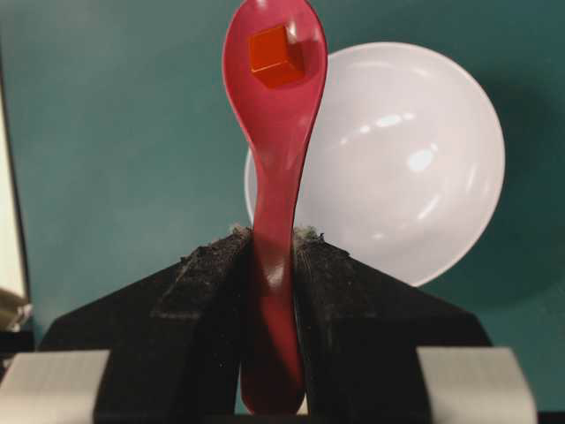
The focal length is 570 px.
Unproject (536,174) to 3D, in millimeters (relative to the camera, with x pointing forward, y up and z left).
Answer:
(358, 29, -160)

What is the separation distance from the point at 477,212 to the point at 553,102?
106 millimetres

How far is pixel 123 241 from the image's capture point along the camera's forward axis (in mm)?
481

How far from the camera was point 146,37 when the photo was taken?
1.726 feet

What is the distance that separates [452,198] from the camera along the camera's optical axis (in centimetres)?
35.1

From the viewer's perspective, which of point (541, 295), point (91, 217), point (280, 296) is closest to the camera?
point (280, 296)

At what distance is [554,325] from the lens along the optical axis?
1.096ft

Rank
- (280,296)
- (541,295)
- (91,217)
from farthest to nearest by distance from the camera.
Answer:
(91,217)
(541,295)
(280,296)

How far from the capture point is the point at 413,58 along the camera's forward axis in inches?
13.55

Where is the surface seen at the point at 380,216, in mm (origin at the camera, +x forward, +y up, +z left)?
(380, 2, -67)

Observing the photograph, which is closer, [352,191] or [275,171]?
[275,171]

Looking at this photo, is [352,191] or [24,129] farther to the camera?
[24,129]

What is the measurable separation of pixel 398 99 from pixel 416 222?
8.0cm

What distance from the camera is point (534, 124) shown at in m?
0.365

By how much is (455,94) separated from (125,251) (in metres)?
0.289

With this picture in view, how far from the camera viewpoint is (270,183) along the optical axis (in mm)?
167

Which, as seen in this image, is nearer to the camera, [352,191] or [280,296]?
[280,296]

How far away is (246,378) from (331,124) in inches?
10.46

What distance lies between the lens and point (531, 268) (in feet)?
1.137

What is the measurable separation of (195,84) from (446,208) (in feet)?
0.808

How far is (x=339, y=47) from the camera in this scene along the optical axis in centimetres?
43.8

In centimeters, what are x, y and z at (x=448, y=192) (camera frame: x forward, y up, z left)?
(35.6, 1.7, -10.5)

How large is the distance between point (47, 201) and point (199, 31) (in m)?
0.208
